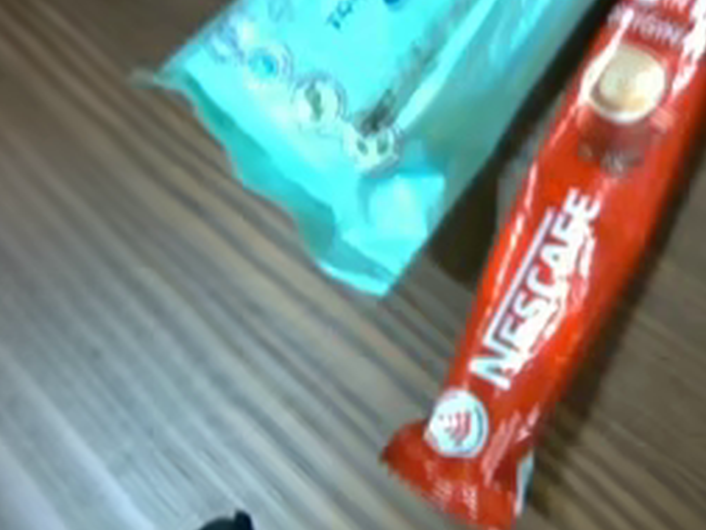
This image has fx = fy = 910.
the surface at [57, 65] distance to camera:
28.1 centimetres
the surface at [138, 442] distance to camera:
25.0 centimetres
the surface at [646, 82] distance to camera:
18.9 centimetres
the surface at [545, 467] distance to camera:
19.9 centimetres
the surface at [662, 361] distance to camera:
19.0 centimetres
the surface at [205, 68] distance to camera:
21.7 centimetres
